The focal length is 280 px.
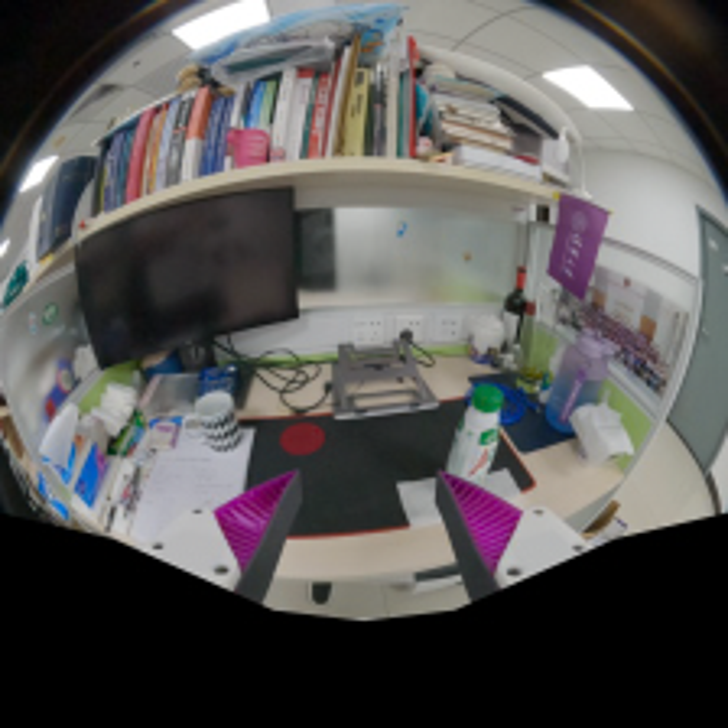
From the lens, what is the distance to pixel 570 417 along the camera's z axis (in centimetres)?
44.8

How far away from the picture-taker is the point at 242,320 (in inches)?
23.98

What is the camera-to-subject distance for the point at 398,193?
603 mm

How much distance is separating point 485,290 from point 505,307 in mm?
77

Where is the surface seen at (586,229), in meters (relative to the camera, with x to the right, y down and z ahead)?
(0.419, -0.253, 0.362)

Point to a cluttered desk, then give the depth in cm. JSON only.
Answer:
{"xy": [391, 505], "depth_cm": 40.8}

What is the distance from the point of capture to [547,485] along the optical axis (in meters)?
0.40

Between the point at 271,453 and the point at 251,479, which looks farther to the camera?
the point at 271,453

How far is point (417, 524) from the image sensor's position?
0.38 meters

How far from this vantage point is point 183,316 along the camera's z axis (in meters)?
0.54

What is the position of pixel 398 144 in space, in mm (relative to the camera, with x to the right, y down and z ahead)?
(56, -377, 381)

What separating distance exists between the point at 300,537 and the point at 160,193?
0.61 m

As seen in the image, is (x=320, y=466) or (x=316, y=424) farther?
(x=316, y=424)

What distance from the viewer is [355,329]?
0.76m

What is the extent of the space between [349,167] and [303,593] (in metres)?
1.42

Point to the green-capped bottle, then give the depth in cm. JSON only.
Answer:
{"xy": [482, 427], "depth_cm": 33.2}

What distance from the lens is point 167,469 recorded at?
0.42 m

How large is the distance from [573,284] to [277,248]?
635mm

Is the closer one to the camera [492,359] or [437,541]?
[437,541]
